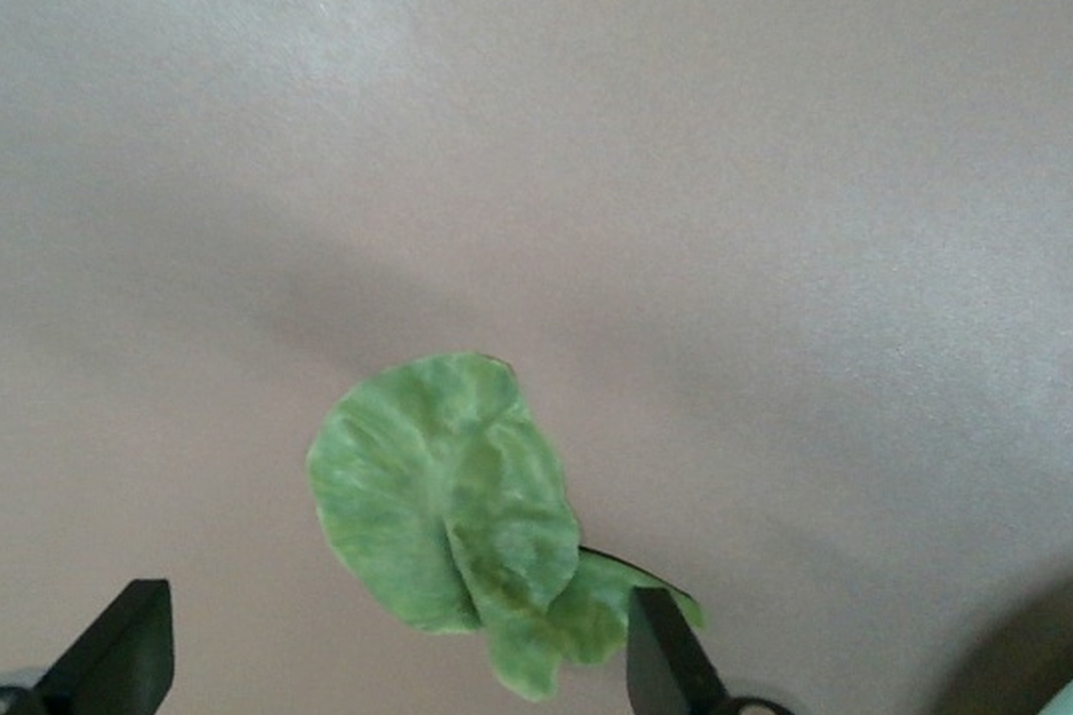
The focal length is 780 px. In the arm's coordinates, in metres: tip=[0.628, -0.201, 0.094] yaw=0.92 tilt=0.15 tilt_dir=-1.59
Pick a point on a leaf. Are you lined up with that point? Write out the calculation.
Leaf: pixel (437, 481)
Spot straight below the gripper: (455, 465)
Offset right in the picture ≈ -0.007 m
Offset up in the picture ≈ -0.006 m
Picture right, in the arm's axes = (cos(yaw), sin(yaw)) = (cos(0.92), sin(0.92)) = (0.606, 0.796)
Picture up, in the arm's axes = (-sin(yaw), cos(yaw)) = (-0.796, 0.606)
Move = offset right · picture right + offset up · picture up = -0.007 · (0.606, 0.796) + (-0.006) · (-0.796, 0.606) = (0.001, -0.009) m
New position = tip + move = (0.628, -0.201) + (0.001, -0.009) = (0.629, -0.210) m
Distance to move = √(0.001² + (-0.009)²) = 0.009 m
Lined up (within 0.02 m)? 0.009 < 0.02, so yes
